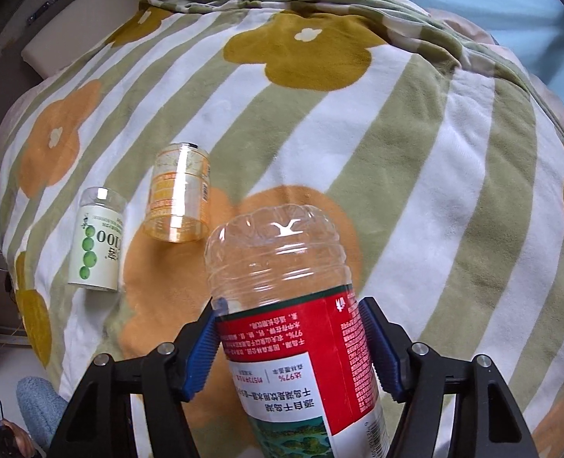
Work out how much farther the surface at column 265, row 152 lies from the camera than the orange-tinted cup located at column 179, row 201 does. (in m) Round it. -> It's 0.06 meters deeper.
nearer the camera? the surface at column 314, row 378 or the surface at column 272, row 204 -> The nearer one is the surface at column 314, row 378.
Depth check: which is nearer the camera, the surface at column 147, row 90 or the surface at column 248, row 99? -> Looks like the surface at column 248, row 99.
